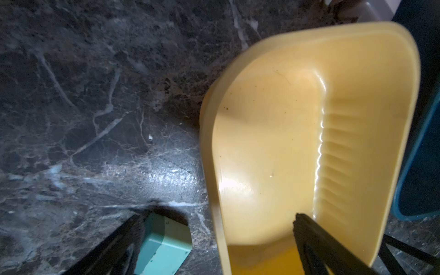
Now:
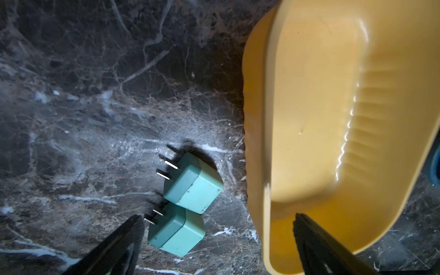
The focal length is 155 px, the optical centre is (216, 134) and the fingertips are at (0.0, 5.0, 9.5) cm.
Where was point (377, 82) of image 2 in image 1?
[340, 124]
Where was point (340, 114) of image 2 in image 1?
[309, 153]
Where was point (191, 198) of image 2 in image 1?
[156, 266]
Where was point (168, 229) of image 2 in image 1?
out of view
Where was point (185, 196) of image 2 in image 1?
[149, 265]
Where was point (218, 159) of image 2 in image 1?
[188, 213]
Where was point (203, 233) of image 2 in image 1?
out of view
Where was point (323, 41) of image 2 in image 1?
[283, 91]
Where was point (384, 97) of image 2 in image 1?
[348, 139]
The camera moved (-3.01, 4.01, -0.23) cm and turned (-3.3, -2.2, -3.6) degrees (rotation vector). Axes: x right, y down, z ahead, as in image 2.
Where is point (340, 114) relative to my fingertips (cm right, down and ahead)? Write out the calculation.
Same point in image 1: (309, 153)
Lens distortion: small
Without the rotation = (309, 153) rotated by (3.3, 2.2, 3.6) degrees = (316, 150)
Shift in y = 150 - 114 = 36 px
Pixels from centre = 150 - 134 = 16 px
Depth = (focal length * move down - pixels from centre * move ahead) / shift = (155 * 4.01 - 16 * (-0.23)) / 36 = (621.55 - (-3.68)) / 36 = 625.23 / 36 = 17.4 cm
Right of the camera = (x - centre x) * depth / focal length = (340 - 216) * 17.4 / 155 = 13.9 cm
Down from the camera = (y - centre y) * depth / focal length = (114 - 134) * 17.4 / 155 = -2.2 cm
From the fingertips = (right, down, depth) - fingertips = (13.9, -2.2, 17.4) - (0.0, 5.0, 9.5) = (13.9, -7.2, 7.9) cm
Would the fingertips close on that exact spot? no
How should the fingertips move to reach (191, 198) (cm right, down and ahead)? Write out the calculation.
Same point in image 1: (156, 266)
Lens distortion: small
Without the rotation = (156, 266) rotated by (3.3, 2.2, 3.6) degrees = (158, 246)
Shift in y = 246 - 198 = 48 px
Pixels from centre = 246 - 134 = 112 px
Depth = (focal length * move down - pixels from centre * move ahead) / shift = (155 * 4.01 - 112 * (-0.23)) / 48 = (621.55 - (-25.76)) / 48 = 647.31 / 48 = 13.5 cm
Right of the camera ≈ -2.2 cm
Down from the camera ≈ 5.2 cm
From the fingertips = (right, down, depth) - fingertips = (-2.2, 5.2, 13.5) - (0.0, 5.0, 9.5) = (-2.2, 0.2, 4.0) cm
Would the fingertips close on that exact spot? no
